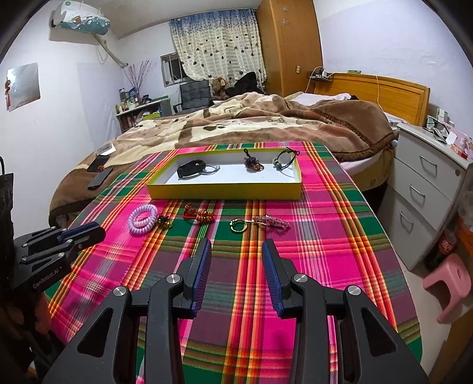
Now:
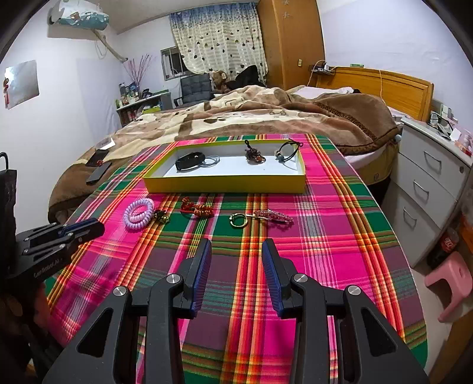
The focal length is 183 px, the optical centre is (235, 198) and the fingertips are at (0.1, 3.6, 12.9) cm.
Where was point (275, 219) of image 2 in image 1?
[273, 225]
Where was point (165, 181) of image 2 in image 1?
[167, 188]
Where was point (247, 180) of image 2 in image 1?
[246, 188]
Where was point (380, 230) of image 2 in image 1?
[373, 234]
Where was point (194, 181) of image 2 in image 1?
[195, 188]
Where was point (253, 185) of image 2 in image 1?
[252, 192]
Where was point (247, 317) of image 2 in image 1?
[248, 314]
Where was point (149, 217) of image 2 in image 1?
[152, 222]
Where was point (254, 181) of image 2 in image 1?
[253, 188]
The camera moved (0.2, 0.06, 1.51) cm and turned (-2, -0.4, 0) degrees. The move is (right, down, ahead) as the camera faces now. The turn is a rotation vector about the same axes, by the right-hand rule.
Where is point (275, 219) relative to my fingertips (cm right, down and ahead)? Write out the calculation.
Same point in image 1: (273, 225)
Lens distortion: small
Without the rotation = (273, 225) rotated by (2, 0.4, 0) degrees = (274, 219)
Shift in x = 274 - 275 = -1 px, too small to triangulate
Depth: about 22.8 cm
Right of the camera: about 5.2 cm
Down from the camera: about 2.8 cm
From the fingertips = (right, down, depth) - fingertips = (5.2, 2.8, 22.8) - (0.1, 3.6, 12.9) = (5.1, -0.8, 9.9) cm
Between the fingers? no
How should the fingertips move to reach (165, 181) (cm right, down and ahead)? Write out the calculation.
Same point in image 1: (167, 188)
Lens distortion: small
Without the rotation = (167, 188) rotated by (2, 0.4, 0) degrees = (168, 182)
Shift in x = 168 - 165 = 3 px, too small to triangulate
Depth: about 29.5 cm
Right of the camera: about -11.9 cm
Down from the camera: about -2.9 cm
From the fingertips = (right, down, depth) - fingertips = (-11.9, -2.9, 29.5) - (0.1, 3.6, 12.9) = (-12.0, -6.5, 16.6) cm
Between the fingers? no
